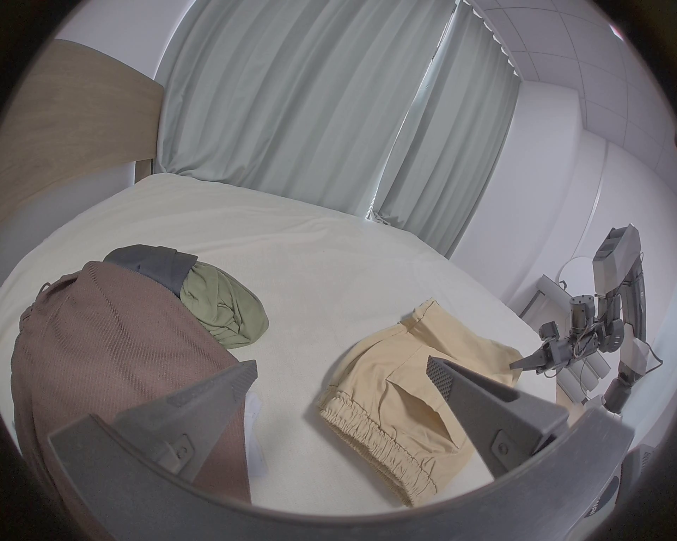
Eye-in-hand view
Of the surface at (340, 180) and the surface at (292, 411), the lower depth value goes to the surface at (292, 411).
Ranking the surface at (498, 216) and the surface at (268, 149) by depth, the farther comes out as the surface at (498, 216).
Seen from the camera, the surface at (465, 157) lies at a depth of 1.328 m.
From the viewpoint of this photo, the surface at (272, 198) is 0.912 m away.
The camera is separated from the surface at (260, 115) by 0.734 m.
